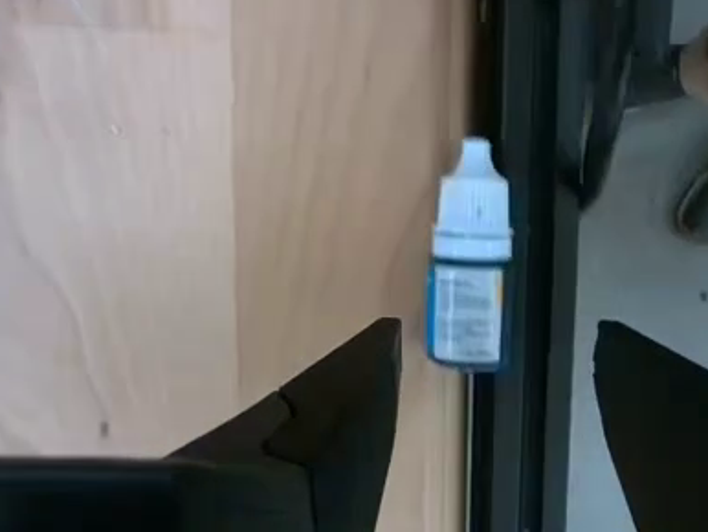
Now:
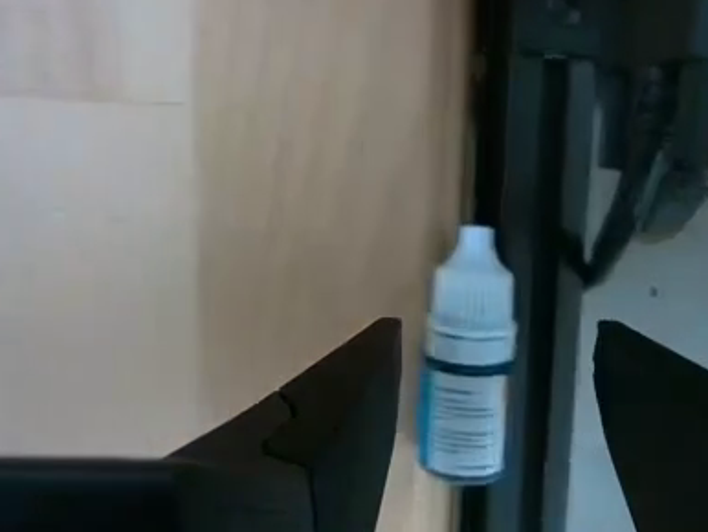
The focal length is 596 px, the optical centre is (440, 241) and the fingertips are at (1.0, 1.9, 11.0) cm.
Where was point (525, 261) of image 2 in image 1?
[522, 183]
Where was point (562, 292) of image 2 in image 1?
[558, 218]
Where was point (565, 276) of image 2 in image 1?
[561, 199]
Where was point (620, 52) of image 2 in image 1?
out of view
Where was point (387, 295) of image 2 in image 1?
[396, 227]
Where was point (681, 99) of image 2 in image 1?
[640, 2]
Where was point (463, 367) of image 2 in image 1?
[464, 262]
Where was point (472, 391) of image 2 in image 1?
[473, 284]
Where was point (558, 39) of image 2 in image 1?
out of view
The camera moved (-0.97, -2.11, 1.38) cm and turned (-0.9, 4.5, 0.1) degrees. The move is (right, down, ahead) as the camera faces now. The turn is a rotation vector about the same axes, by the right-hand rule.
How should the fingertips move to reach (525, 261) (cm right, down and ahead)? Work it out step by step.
Same point in image 1: (522, 183)
Lens distortion: small
With the camera's turn undone = (522, 183) rotated by (0.9, -4.5, -0.1) degrees = (475, 174)
Parallax in y = 174 - 261 = -87 px
Pixels from centre = 174 - 241 = -67 px
Depth = (focal length * move down - pixels from centre * move ahead) / parallax = (596 * (-2.11) - (-67) * 1.38) / (-87) = (-1257.56 - (-92.46)) / (-87) = -1165.1 / (-87) = 13.4 cm
Right of the camera = (x - centre x) * depth / focal length = (525 - 440) * 13.4 / 596 = 1.9 cm
Down from the camera = (y - centre y) * depth / focal length = (261 - 241) * 13.4 / 596 = 0.4 cm
Offset = (right, down, depth) - fingertips = (1.9, 0.4, 13.4) - (1.0, 1.9, 11.0) = (0.9, -1.5, 2.4) cm
Between the fingers? no
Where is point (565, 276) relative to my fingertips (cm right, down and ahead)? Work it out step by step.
Same point in image 1: (561, 199)
Lens distortion: small
With the camera's turn undone = (561, 199) rotated by (0.9, -4.5, -0.1) degrees = (513, 190)
Parallax in y = 190 - 276 = -86 px
Pixels from centre = 190 - 241 = -51 px
Depth = (focal length * move down - pixels from centre * move ahead) / parallax = (596 * (-2.11) - (-51) * 1.38) / (-86) = (-1257.56 - (-70.38)) / (-86) = -1187.18 / (-86) = 13.8 cm
Right of the camera = (x - centre x) * depth / focal length = (565 - 440) * 13.8 / 596 = 2.9 cm
Down from the camera = (y - centre y) * depth / focal length = (276 - 241) * 13.8 / 596 = 0.8 cm
Offset = (right, down, depth) - fingertips = (2.9, 0.8, 13.8) - (1.0, 1.9, 11.0) = (1.9, -1.1, 2.8) cm
Between the fingers? no
